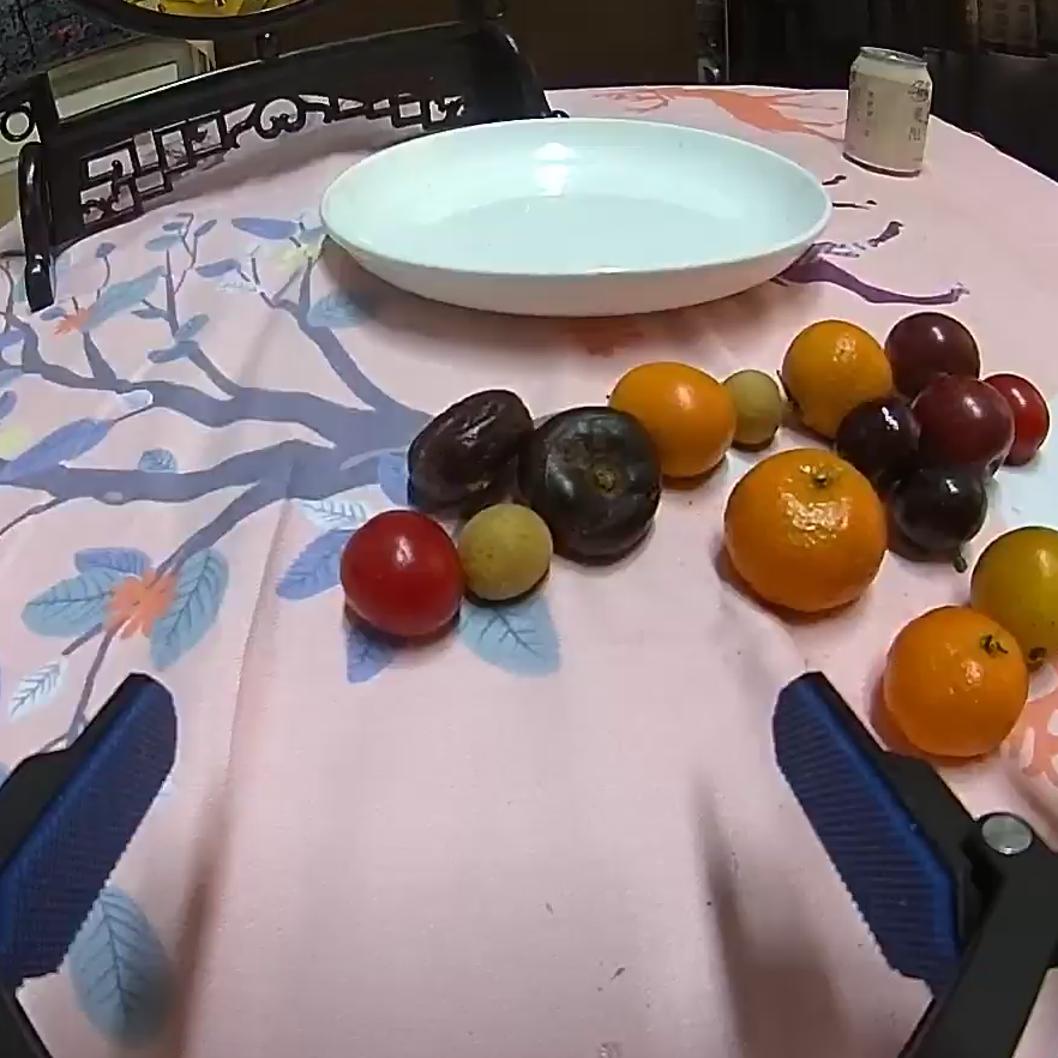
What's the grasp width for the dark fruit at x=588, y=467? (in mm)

Edge to edge, the dark fruit at x=588, y=467 spans 39 millimeters.

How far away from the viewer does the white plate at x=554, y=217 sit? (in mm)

The range from the camera to the white plate at x=554, y=217 is 382 millimeters.

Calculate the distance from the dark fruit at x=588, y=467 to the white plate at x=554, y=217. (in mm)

The direct distance between the dark fruit at x=588, y=467 and the white plate at x=554, y=217 works out to 227 millimeters.

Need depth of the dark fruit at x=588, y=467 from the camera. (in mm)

The distance between the lens and the dark fruit at x=588, y=467 is 200 millimeters.

